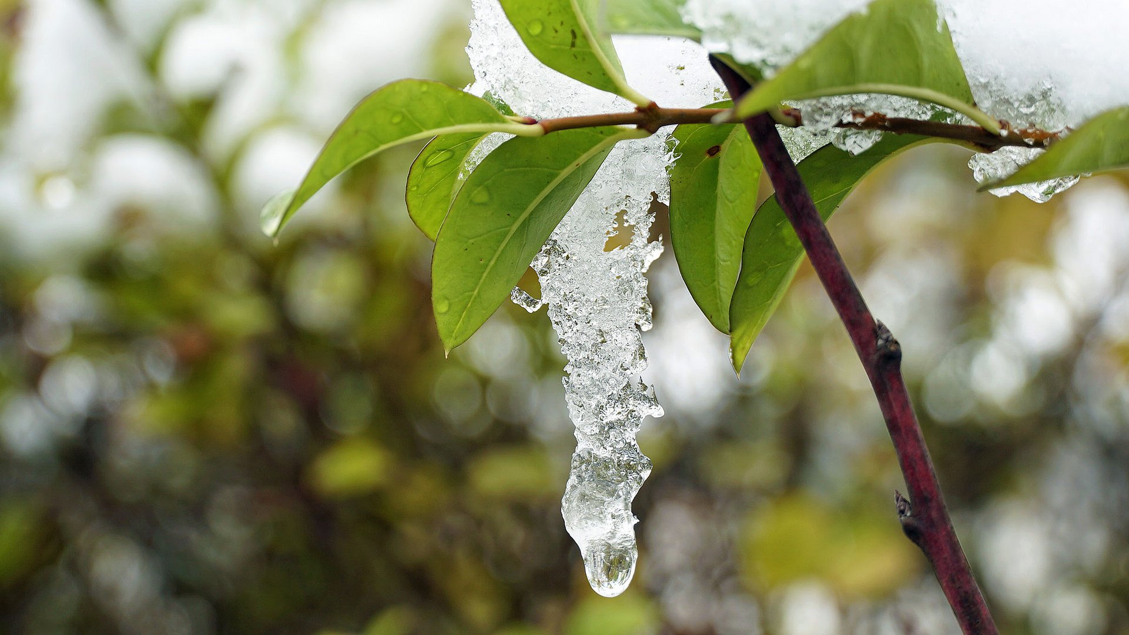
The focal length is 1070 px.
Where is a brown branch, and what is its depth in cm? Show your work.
Position in the image: (794, 116)
Endpoints: (523, 121), (1056, 134)
Span in pixels = √((1056 − 523)² + (134 − 121)²) = 533 px
Physical span ≈ 8.5 cm
Distance from the camera = focal length × physical span / span in pixels = 1070 × 8.5 / 533 = 17.1 cm
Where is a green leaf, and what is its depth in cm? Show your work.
Position in the image: (387, 131)
Endpoints: (263, 208), (478, 97)
Span in pixels = √((478 − 263)² + (208 − 97)²) = 242 px
Physical span ≈ 3.8 cm
Distance from the camera = focal length × physical span / span in pixels = 1070 × 3.8 / 242 = 16.8 cm
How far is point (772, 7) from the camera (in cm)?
15.2
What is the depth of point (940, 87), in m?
0.157
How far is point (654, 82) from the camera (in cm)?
20.8
